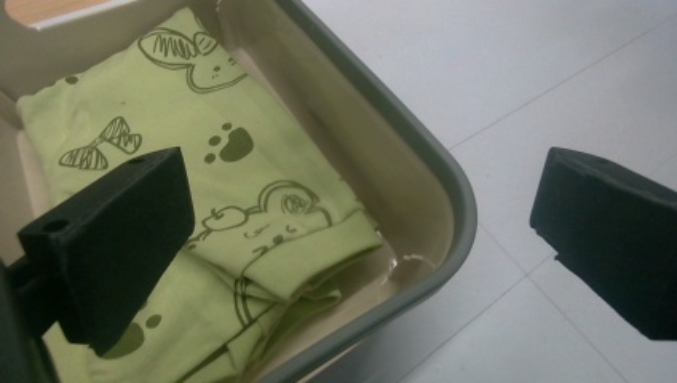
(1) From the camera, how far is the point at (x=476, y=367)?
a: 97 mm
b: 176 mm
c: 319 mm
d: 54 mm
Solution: b
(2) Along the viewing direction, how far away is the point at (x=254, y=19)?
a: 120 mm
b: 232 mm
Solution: b
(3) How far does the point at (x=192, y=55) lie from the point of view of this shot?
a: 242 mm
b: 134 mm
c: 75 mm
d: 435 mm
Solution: a
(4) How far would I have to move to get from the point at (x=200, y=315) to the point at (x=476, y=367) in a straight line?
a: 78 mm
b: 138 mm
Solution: b
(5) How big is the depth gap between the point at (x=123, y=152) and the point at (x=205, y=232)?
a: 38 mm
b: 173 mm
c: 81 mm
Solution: a
